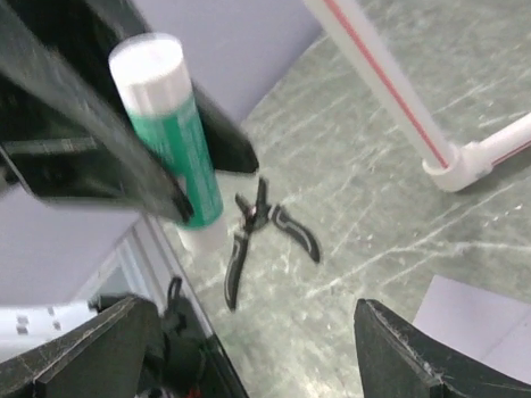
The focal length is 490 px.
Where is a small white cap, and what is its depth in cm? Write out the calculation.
Position in the image: (202, 240)
Edge pixels: (182, 243), (226, 231)
Size in the image = √((226 − 182)² + (243 − 231)²) = 46 px
Actual size ≈ 1.6 cm
Depth = focal length × actual size ÷ size in the image = 490 × 1.6 ÷ 46 = 17.0 cm
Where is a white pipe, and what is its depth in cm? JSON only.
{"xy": [437, 152], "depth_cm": 41.9}
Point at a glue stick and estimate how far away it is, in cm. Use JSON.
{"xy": [149, 69], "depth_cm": 12.7}
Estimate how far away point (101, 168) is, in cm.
16.8
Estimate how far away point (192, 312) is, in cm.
62.9
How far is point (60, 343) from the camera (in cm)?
10.5
